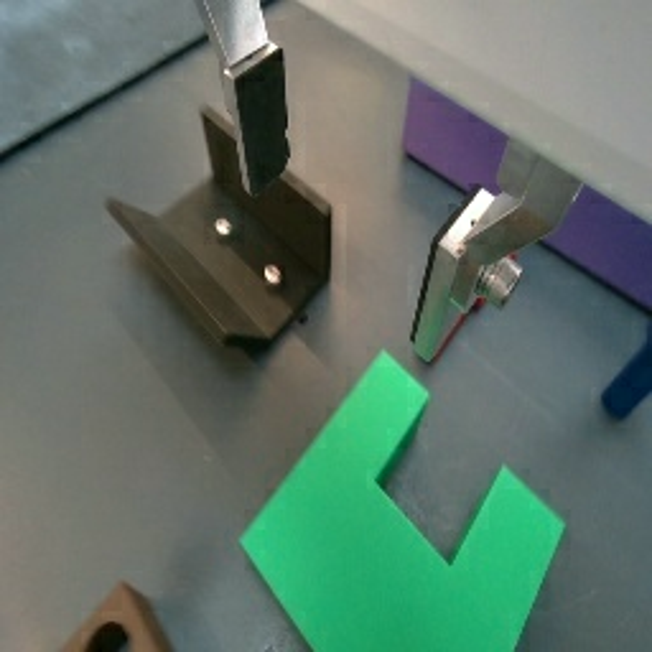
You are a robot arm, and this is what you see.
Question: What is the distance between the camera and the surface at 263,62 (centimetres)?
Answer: 15 cm.

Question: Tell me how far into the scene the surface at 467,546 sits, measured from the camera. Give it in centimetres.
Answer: 17 cm.

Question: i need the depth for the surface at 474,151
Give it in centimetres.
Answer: 28 cm.

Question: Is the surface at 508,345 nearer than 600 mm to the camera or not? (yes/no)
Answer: Yes.

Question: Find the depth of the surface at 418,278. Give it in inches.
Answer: 11 in.

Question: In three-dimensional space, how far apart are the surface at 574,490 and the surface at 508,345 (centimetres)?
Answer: 7 cm.

